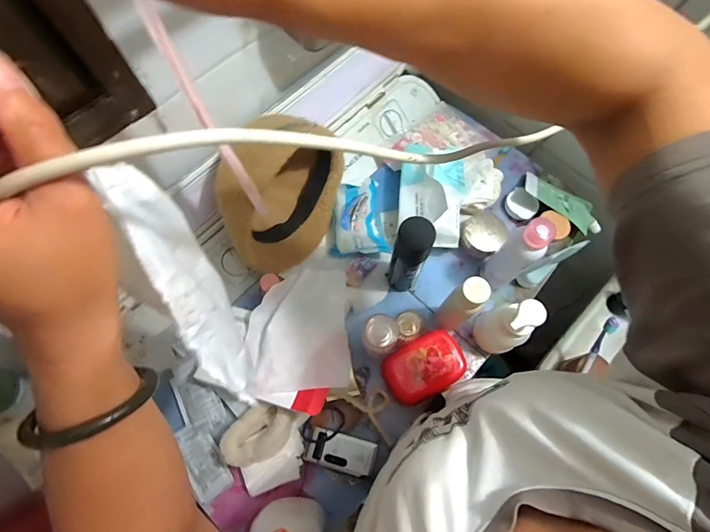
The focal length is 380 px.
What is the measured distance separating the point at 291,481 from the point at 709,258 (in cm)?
57.5

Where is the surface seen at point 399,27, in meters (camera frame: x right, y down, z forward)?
(0.023, -0.123, 0.195)

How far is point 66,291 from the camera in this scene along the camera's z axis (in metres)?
0.170

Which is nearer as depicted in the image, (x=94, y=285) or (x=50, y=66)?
(x=94, y=285)

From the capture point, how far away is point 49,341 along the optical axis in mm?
179

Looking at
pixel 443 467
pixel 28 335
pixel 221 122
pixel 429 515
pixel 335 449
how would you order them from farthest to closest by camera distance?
pixel 221 122
pixel 335 449
pixel 443 467
pixel 429 515
pixel 28 335

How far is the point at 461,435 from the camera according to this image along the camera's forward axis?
0.291 meters

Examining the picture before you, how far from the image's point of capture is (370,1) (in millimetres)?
187

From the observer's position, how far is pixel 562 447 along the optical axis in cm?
22.7

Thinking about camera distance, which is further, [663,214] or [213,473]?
[213,473]

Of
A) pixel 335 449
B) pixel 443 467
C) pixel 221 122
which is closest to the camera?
pixel 443 467

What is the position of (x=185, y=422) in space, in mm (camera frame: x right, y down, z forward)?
(-266, 246, 592)

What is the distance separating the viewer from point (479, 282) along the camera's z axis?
480 millimetres

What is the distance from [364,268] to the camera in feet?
2.223

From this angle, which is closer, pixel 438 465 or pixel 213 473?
pixel 438 465

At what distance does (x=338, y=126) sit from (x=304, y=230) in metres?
0.219

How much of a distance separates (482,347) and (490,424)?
36.3 centimetres

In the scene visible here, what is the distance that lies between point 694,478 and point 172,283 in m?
0.311

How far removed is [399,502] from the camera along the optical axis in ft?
0.884

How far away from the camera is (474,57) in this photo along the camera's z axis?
20.4 centimetres

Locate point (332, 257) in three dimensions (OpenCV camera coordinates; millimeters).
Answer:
(-41, -15, 684)

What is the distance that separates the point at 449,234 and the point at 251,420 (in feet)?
1.421

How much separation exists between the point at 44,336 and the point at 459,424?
28.1cm
